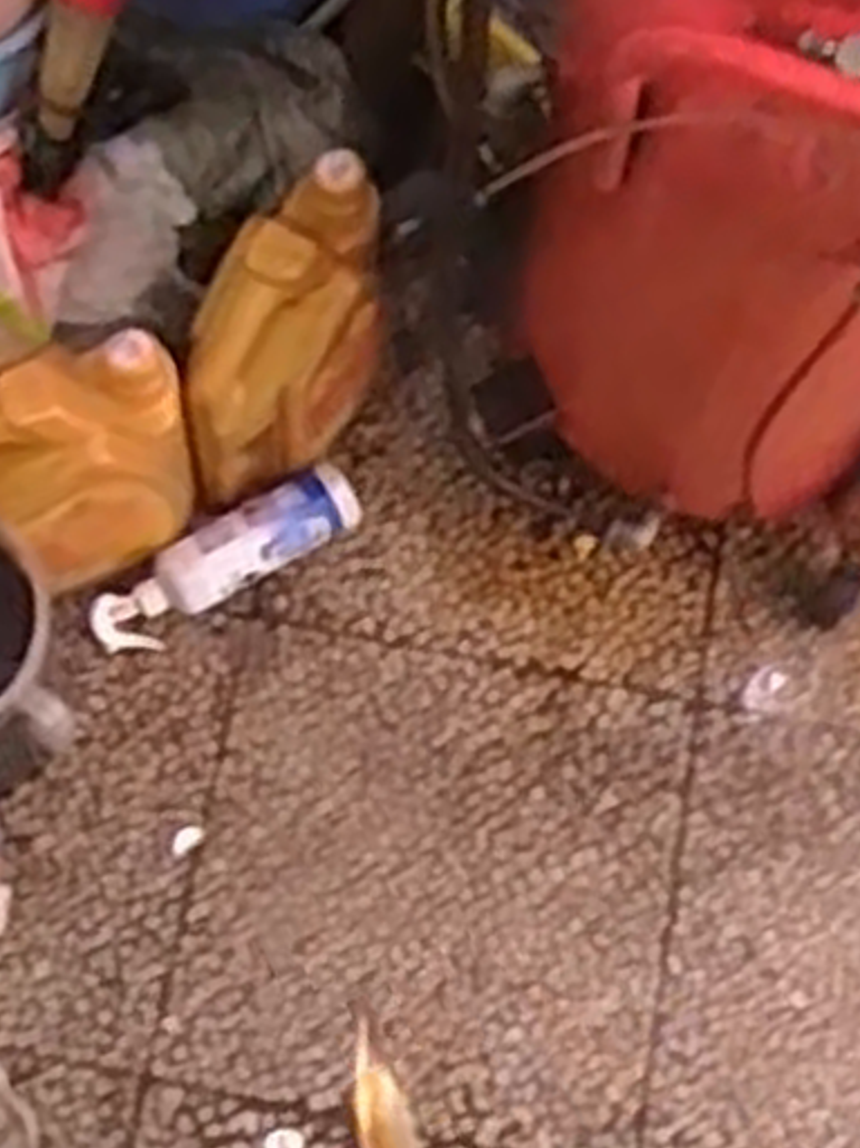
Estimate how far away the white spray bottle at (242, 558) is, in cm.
152.4
